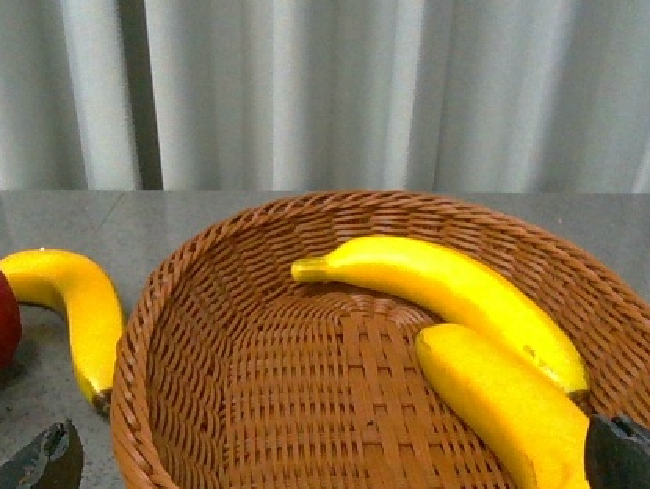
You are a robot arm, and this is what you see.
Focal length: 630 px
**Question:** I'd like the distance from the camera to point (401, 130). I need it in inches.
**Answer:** It's roughly 25.3 in from the lens.

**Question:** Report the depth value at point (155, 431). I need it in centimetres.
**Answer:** It's 23.6 cm away.

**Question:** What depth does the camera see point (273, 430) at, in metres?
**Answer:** I'd say 0.305 m.

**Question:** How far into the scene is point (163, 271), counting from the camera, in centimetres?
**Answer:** About 33.8 cm from the camera.

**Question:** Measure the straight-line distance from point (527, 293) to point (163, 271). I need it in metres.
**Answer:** Roughly 0.219 m.

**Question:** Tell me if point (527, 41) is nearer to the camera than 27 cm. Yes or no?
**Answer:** no

